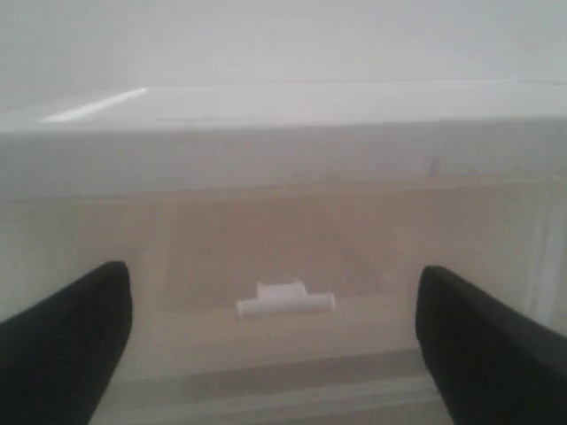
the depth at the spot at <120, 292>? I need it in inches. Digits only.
4.4
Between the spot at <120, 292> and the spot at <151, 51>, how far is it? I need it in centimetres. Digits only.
25.6
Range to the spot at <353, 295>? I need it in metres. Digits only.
0.158
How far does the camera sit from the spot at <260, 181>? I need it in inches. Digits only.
4.9
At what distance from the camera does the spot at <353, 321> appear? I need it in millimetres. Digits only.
162
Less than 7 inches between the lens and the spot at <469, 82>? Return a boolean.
False
